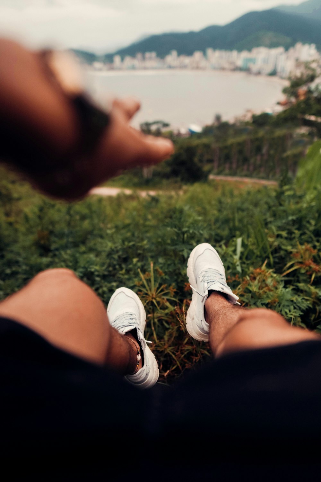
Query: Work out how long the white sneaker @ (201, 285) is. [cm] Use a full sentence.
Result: In the real world, the longest dimension of the white sneaker @ (201, 285) is about 27.8 cm.
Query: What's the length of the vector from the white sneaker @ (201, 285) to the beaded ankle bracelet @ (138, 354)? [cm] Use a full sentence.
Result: Between the white sneaker @ (201, 285) and the beaded ankle bracelet @ (138, 354), the distance is 26.0 cm.
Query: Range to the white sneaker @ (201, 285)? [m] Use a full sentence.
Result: The white sneaker @ (201, 285) lies at roughly 0.965 m from the camera.
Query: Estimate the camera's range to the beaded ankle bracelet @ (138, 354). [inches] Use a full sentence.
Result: The z-distance from the camera to the beaded ankle bracelet @ (138, 354) is 33.5 in.
